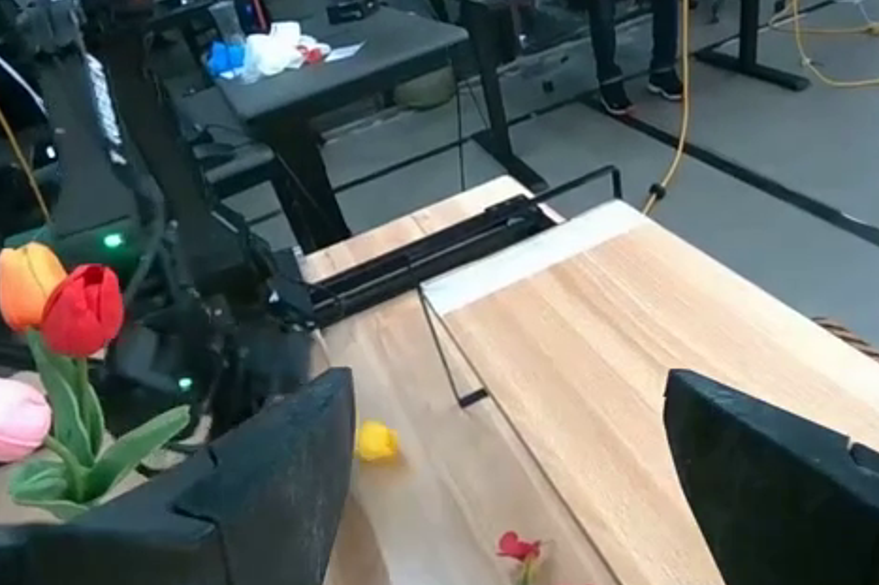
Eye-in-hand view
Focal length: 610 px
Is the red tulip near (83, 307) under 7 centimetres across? yes
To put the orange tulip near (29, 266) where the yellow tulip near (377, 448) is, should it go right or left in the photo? right
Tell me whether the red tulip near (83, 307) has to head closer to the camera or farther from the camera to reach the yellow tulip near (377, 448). farther
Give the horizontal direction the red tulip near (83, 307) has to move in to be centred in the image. right
